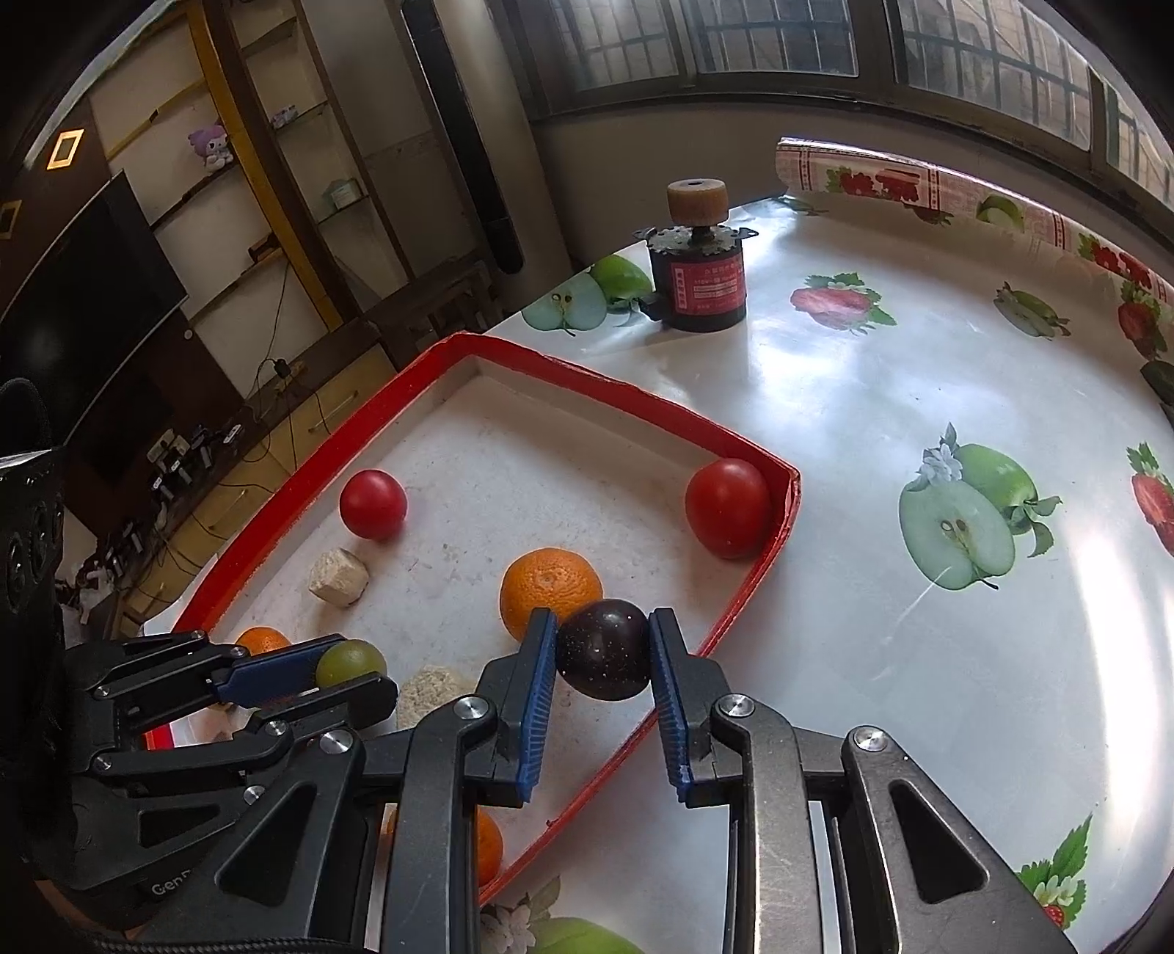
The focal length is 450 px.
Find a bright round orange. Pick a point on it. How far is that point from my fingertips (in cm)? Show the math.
Where the fingertips would meet: pixel (602, 629), depth ≈ 12.9 cm
Bright round orange: pixel (552, 577), depth ≈ 13.9 cm
Ahead = object depth − fingertip depth = 13.9 − 12.9 = 1.0 cm
Right of the fingertips ≈ -1.6 cm
Down from the fingertips ≈ -1.4 cm
Straight-line distance = √(ahead² + right² + down²) = √(1.0² + (-1.6)² + (-1.4)²) = 2.3 cm
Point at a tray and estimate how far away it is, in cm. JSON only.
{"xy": [511, 448], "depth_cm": 21.6}
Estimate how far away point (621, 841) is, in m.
0.113
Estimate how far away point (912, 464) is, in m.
0.169
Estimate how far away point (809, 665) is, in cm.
13.4
